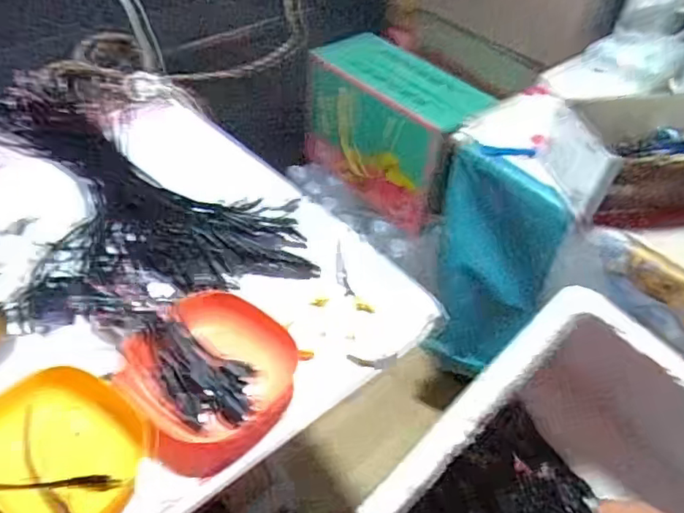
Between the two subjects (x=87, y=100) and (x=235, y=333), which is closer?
(x=235, y=333)

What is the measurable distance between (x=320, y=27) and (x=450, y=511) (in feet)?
2.80

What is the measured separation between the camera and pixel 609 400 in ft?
2.64

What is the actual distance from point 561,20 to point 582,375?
0.54 metres

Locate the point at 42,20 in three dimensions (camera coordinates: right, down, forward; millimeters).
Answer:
(-389, -306, 751)

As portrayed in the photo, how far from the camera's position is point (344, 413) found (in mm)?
1072

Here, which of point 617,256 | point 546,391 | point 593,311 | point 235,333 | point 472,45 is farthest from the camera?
point 472,45

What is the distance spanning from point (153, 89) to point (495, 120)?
48.6cm

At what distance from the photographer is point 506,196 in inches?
30.09

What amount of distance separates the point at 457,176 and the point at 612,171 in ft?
0.74

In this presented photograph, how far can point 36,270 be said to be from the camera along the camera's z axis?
584mm

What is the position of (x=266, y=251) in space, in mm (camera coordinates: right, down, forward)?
(-81, -5, 619)

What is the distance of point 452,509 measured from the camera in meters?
0.61

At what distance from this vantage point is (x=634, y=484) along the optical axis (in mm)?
790

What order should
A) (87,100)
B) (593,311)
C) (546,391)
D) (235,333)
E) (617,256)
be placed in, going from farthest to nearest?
(546,391) → (87,100) → (617,256) → (593,311) → (235,333)

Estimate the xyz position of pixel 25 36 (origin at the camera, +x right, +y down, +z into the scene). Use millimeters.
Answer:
(-409, -284, 748)

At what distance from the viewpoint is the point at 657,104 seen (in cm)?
74.0

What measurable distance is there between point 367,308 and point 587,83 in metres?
0.55

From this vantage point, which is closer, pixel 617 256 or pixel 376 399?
pixel 617 256

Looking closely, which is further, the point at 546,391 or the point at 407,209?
the point at 407,209

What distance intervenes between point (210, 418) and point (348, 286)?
0.20 metres

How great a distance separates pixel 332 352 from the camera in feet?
1.80

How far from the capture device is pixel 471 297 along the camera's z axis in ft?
2.90
